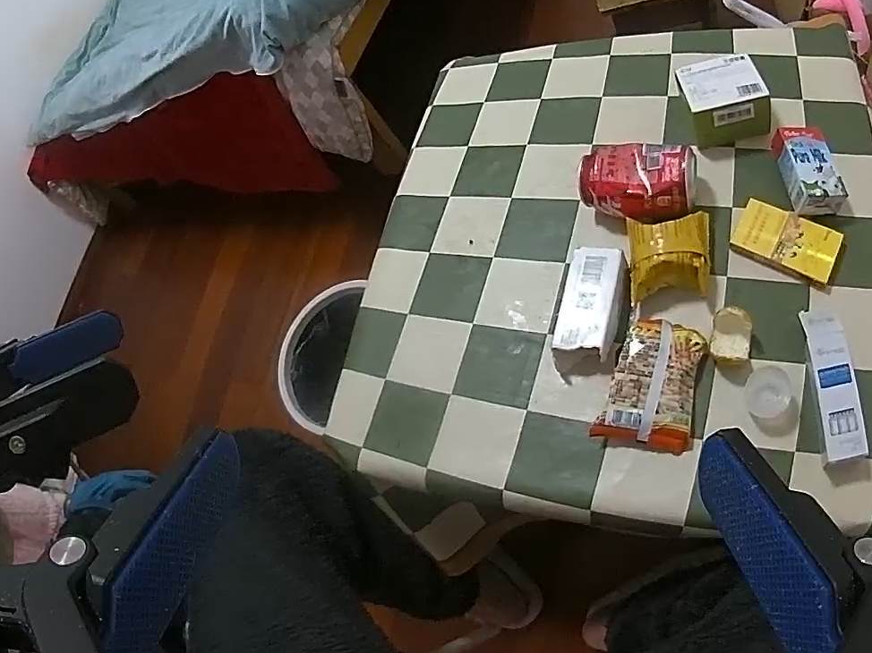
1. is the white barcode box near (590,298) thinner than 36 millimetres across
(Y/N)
N
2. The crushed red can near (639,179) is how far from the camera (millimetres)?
488 millimetres
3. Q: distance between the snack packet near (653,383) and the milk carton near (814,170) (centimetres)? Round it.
25 centimetres
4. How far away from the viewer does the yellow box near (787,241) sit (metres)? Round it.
0.44 metres
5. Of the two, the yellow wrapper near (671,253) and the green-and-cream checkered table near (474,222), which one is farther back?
The green-and-cream checkered table
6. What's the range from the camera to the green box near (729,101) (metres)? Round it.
0.48 metres
